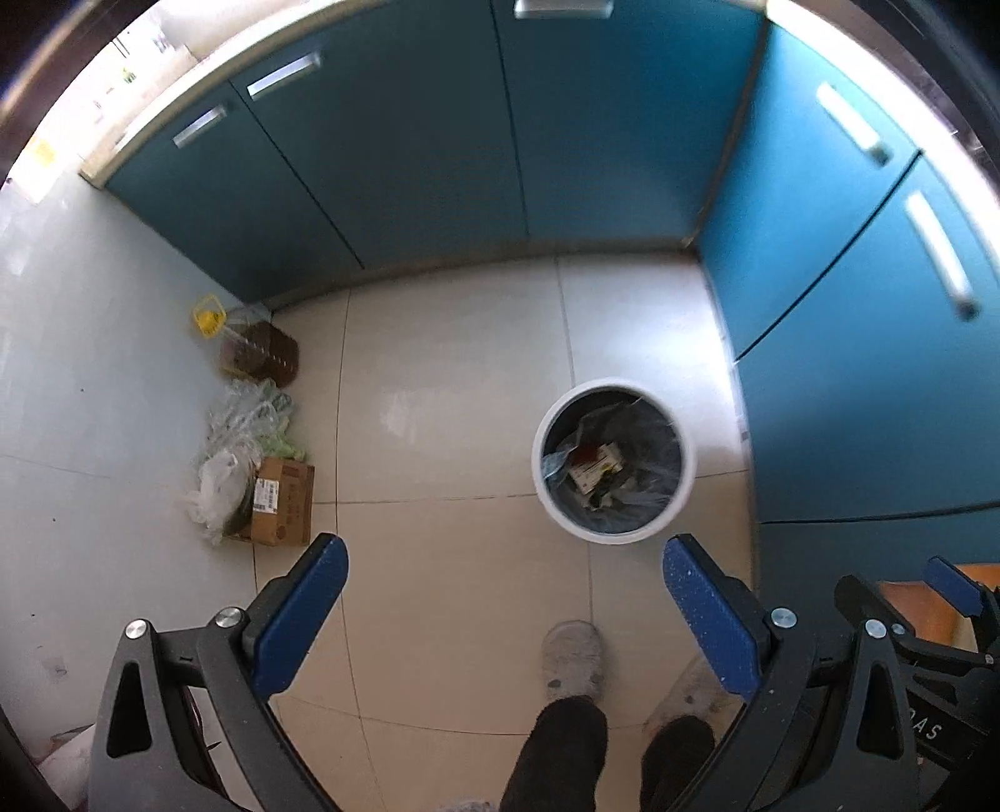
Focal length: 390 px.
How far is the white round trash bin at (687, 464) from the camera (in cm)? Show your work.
True span ≈ 24.0 cm
Edges: (552, 405), (670, 523)
Span in the image = √((670 - 552)² + (523 - 405)²) = 167 px
Depth = focal length × true span / span in the image = 390 × 24.0 / 167 = 56.0 cm
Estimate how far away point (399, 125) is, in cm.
48.5
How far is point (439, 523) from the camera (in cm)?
79.2
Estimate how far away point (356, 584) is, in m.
0.779
